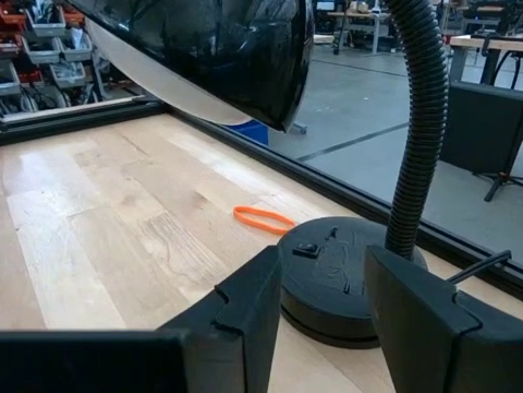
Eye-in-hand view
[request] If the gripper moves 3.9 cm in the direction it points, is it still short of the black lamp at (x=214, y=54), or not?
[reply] Yes.
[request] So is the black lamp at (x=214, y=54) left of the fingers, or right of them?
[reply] The answer is left.
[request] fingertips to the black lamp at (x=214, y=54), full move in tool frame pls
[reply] Shift 4.2 cm left, 6.1 cm up and 6.6 cm forward.
